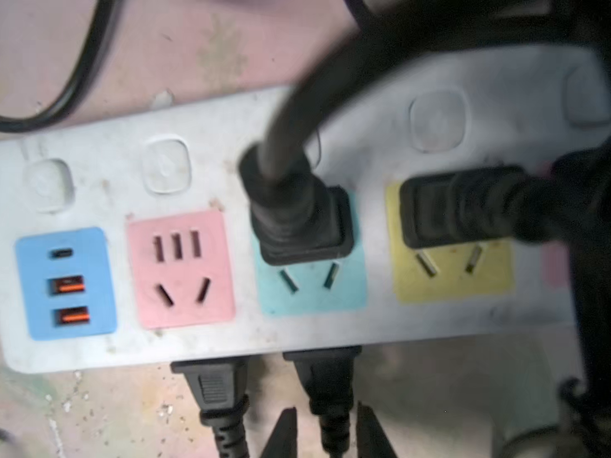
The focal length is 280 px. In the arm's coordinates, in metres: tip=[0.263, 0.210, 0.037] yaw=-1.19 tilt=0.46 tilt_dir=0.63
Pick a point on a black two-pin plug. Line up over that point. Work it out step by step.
Black two-pin plug: at (324, 372)
Spot straight below the gripper: (321, 410)
Error right in the image ≈ 0.001 m
Error up in the image ≈ 0.014 m
Image right, in the arm's axes = (cos(yaw), sin(yaw)) = (cos(-1.19), sin(-1.19)) = (0.372, -0.928)
Image up, in the arm's axes = (-sin(yaw), cos(yaw)) = (0.928, 0.372)
Move = error right * image right + error up * image up = 0.001 * (0.372, -0.928) + 0.014 * (0.928, 0.372) = (0.013, 0.004) m
Goal = tip + move = (0.263, 0.210) + (0.013, 0.004) = (0.276, 0.214) m
Distance to move = sqrt(0.013^2 + 0.004^2) = 0.014 m
Lined up already (within 0.02 m)? 0.014 < 0.02, so yes
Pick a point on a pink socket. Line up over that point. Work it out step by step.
Pink socket: at (179, 269)
Spot straight below the gripper: (321, 410)
Error right in the image ≈ -0.045 m
Error up in the image ≈ 0.047 m
Image right, in the arm's axes = (cos(yaw), sin(yaw)) = (cos(-1.19), sin(-1.19)) = (0.372, -0.928)
Image up, in the arm's axes = (-sin(yaw), cos(yaw)) = (0.928, 0.372)
Move = error right * image right + error up * image up = -0.045 * (0.372, -0.928) + 0.047 * (0.928, 0.372) = (0.027, 0.059) m
Goal = tip + move = (0.263, 0.210) + (0.027, 0.059) = (0.290, 0.269) m
Distance to move = sqrt(0.027^2 + 0.059^2) = 0.065 m
Lined up already (within 0.02 m)? 0.065 >= 0.02, so no
